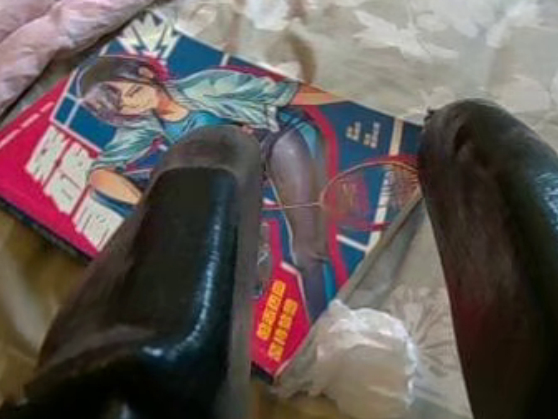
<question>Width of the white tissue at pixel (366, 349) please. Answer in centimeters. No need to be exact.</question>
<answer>about 4 cm</answer>
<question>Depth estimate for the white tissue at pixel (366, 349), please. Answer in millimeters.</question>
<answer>about 289 mm</answer>
